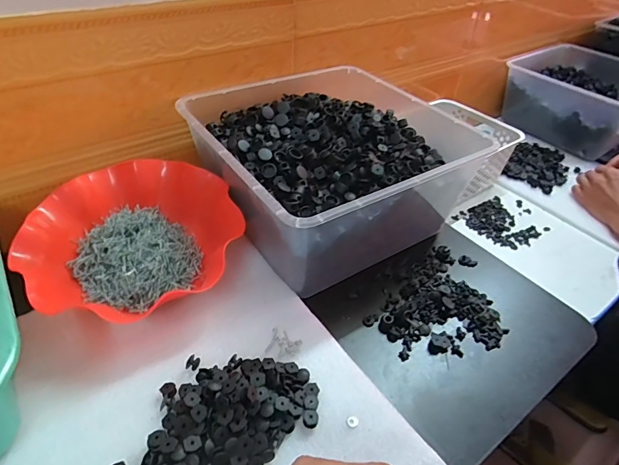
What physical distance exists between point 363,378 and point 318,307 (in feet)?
0.30

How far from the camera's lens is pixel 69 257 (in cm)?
46.5

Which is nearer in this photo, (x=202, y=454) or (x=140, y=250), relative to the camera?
(x=202, y=454)

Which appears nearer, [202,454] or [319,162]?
[202,454]

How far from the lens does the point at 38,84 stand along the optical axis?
43.3 centimetres

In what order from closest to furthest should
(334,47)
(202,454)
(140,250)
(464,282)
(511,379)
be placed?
(202,454), (511,379), (140,250), (464,282), (334,47)

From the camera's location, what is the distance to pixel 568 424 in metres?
1.17

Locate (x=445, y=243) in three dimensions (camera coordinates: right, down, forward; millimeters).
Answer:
(185, 15, 551)

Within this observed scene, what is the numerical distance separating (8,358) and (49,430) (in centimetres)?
10.3

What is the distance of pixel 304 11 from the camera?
57.8 centimetres

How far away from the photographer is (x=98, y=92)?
47.2 centimetres

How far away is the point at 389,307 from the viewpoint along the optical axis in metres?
0.47

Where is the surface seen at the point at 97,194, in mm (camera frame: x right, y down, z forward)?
(-260, -46, 499)

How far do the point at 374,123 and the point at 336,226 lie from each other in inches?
7.39

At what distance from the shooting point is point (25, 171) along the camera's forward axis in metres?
0.48

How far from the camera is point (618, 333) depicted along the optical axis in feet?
2.55

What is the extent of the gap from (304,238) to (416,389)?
7.24 inches

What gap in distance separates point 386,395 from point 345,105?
36.4 cm

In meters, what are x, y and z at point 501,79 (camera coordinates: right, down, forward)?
(0.492, -0.391, 1.041)

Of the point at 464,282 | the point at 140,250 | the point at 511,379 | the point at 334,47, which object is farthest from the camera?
the point at 334,47

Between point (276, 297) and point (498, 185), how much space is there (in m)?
0.62

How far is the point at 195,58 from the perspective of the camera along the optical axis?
20.57 inches

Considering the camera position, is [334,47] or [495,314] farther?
[334,47]
